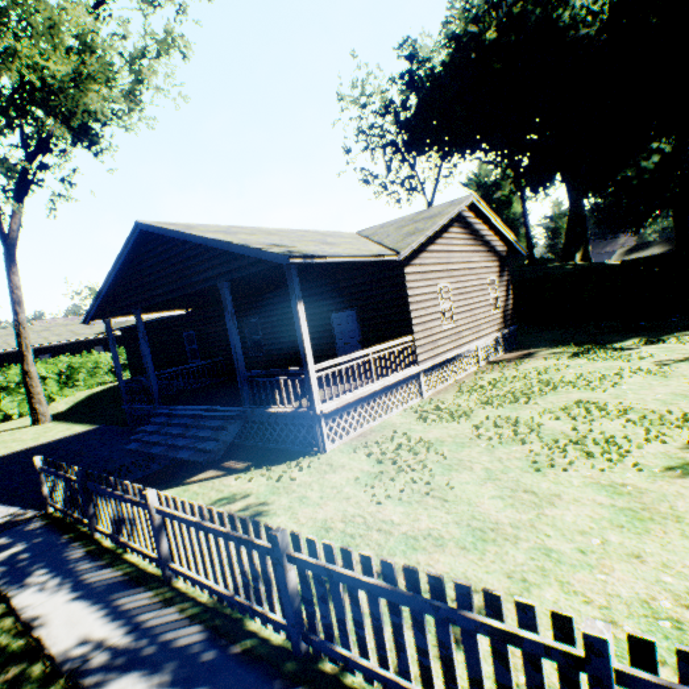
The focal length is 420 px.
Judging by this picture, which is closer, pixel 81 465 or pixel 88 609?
pixel 88 609

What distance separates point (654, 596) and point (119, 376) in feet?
53.9

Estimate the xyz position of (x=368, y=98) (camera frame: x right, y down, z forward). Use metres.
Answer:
(1.90, -21.22, 37.62)

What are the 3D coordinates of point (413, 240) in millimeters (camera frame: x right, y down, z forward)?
(1992, -3077, 12880)

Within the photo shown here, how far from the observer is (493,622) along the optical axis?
266 centimetres

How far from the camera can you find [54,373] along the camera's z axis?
28.6 metres

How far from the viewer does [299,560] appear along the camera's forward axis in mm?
3686

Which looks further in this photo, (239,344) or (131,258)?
(131,258)

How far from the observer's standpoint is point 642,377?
12.2 m

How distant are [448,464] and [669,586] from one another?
4.00 m

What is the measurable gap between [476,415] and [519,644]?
8710 millimetres

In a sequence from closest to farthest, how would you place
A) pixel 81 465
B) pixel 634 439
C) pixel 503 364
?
pixel 634 439, pixel 81 465, pixel 503 364

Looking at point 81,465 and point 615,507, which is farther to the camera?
point 81,465

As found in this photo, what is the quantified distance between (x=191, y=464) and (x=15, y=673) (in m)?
6.55

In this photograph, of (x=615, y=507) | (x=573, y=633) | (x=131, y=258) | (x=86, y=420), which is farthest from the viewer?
(x=86, y=420)

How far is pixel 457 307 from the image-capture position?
16268mm

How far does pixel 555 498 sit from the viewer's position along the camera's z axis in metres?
6.25

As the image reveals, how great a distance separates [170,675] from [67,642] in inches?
62.4

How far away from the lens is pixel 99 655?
4.12 m

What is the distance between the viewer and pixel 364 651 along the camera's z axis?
3438 mm

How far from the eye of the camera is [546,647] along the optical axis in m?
2.46

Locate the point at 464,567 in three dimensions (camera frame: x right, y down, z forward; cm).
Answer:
(139, 262, 496)

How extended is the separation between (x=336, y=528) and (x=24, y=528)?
6386mm
